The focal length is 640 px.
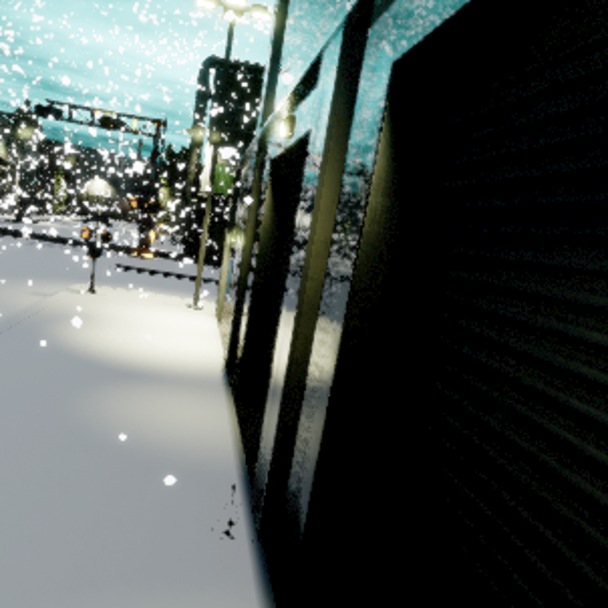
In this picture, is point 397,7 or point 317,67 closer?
point 397,7

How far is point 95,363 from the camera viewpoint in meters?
12.7

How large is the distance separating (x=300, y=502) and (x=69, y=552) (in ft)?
7.03

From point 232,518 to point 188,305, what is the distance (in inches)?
681

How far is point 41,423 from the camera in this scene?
341 inches

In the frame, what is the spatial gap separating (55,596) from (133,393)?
636 cm

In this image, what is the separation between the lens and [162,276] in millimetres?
36358

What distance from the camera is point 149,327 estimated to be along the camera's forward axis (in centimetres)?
1794

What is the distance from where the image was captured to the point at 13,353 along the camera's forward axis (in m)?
12.3

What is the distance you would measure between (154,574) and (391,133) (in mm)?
4110

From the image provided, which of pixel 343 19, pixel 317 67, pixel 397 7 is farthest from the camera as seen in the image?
pixel 317 67

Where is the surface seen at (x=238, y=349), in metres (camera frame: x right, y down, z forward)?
(-1.48, 1.07, 13.98)

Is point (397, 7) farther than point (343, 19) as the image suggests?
No

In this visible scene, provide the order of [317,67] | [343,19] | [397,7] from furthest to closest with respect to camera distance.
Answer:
[317,67] → [343,19] → [397,7]

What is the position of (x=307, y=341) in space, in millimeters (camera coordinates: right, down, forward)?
(6, 397, 6187)

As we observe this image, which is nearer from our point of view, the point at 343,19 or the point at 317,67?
the point at 343,19

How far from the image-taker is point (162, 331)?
1764 centimetres

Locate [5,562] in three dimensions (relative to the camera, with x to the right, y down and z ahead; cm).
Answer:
(-257, 222, 511)

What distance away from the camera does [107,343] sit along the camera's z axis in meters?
14.8

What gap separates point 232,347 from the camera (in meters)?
14.2

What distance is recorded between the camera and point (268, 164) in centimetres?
1311

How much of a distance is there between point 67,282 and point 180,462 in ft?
67.5

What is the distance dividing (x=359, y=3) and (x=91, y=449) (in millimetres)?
5860
